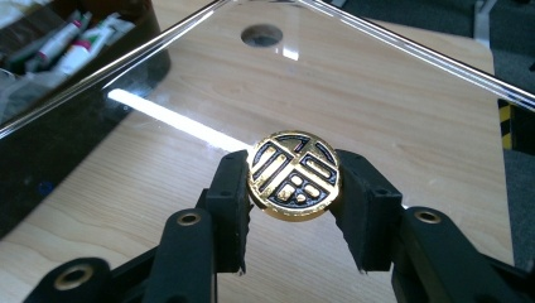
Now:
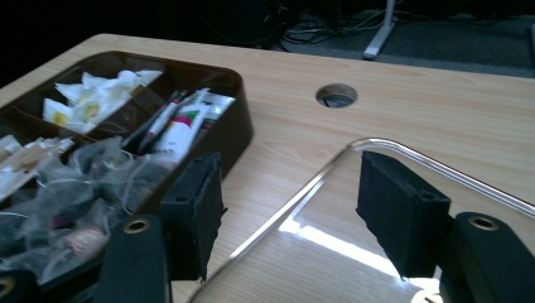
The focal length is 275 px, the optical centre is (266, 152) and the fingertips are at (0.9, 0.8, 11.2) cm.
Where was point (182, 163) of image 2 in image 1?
[67, 82]
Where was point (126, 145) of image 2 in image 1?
[9, 64]
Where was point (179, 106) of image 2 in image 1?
[83, 30]
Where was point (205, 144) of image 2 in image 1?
[95, 66]
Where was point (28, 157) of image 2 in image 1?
out of view
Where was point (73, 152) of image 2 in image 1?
out of view
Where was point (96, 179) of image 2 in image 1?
out of view
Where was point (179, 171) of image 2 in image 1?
[64, 90]
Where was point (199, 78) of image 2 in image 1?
[113, 3]
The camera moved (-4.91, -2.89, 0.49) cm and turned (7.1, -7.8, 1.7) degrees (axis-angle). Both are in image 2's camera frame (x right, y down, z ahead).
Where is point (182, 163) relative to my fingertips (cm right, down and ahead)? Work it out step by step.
Match in image 1: (67, 82)
Lens distortion: small
Corrected for the turn = (67, 82) rotated by (-7.1, 7.8, -1.7) degrees = (121, 126)
Disparity in x = 121 - 182 = -61 px
Pixels from centre = 121 - 266 = -145 px
Depth = (focal length * move right - pixels from centre * move ahead) / disparity = (275 * (-4.91) - (-145) * 0.49) / (-61) = (-1350.25 - (-71.05)) / (-61) = -1279.2 / (-61) = 21.0 cm
Right of the camera = (x - centre x) * depth / focal length = (182 - 266) * 21.0 / 275 = -6.4 cm
Down from the camera = (y - centre y) * depth / focal length = (163 - 152) * 21.0 / 275 = 0.8 cm
Offset = (right, down, depth) - fingertips = (-6.4, 0.8, 21.0) - (0.9, 0.8, 11.2) = (-7.3, 0.0, 9.8) cm
Would the fingertips close on that exact spot? no
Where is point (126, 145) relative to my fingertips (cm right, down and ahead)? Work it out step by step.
Match in image 1: (9, 64)
Lens distortion: small
Corrected for the turn = (9, 64) rotated by (-7.1, 7.8, -1.7) degrees = (76, 113)
Disparity in x = 76 - 126 = -50 px
Pixels from centre = 76 - 266 = -190 px
Depth = (focal length * move right - pixels from centre * move ahead) / disparity = (275 * (-4.91) - (-190) * 0.49) / (-50) = (-1350.25 - (-93.1)) / (-50) = -1257.15 / (-50) = 25.1 cm
Right of the camera = (x - centre x) * depth / focal length = (126 - 266) * 25.1 / 275 = -12.8 cm
Down from the camera = (y - centre y) * depth / focal length = (145 - 152) * 25.1 / 275 = -0.6 cm
Offset = (right, down, depth) - fingertips = (-12.8, -0.6, 25.1) - (0.9, 0.8, 11.2) = (-13.7, -1.4, 13.9) cm
Would the fingertips close on that exact spot? no
